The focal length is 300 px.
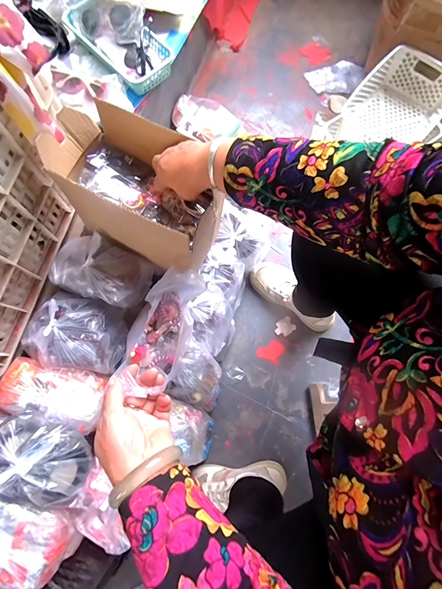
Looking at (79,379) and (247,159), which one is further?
(79,379)

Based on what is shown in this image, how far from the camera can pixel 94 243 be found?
1.782ft

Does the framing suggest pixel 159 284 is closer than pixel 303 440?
Yes

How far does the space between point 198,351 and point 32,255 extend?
0.347 meters

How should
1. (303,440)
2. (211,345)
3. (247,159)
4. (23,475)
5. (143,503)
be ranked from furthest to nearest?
(303,440) > (211,345) > (23,475) > (247,159) > (143,503)

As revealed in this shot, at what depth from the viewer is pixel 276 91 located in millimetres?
976

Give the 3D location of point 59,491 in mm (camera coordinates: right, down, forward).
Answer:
(-246, 299, 455)

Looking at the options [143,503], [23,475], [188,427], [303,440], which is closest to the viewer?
[143,503]

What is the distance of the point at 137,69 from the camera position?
2.252 feet

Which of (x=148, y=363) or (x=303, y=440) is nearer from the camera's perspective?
(x=148, y=363)

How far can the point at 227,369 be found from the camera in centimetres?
74.8

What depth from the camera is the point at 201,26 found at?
35.03 inches

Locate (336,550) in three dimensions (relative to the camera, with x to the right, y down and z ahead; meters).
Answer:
(0.088, 0.195, 0.228)

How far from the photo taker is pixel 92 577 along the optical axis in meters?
0.539

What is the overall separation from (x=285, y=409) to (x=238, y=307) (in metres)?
0.278

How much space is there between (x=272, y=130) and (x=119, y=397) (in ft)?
2.949

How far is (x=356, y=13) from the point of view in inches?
42.60

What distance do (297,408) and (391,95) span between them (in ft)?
2.998

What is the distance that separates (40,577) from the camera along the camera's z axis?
1.360ft

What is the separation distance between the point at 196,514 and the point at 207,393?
317 millimetres

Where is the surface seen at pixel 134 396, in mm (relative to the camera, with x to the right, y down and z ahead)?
(-98, 116, 340)

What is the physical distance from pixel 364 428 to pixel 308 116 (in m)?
0.996

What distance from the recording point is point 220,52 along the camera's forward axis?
1.001 metres
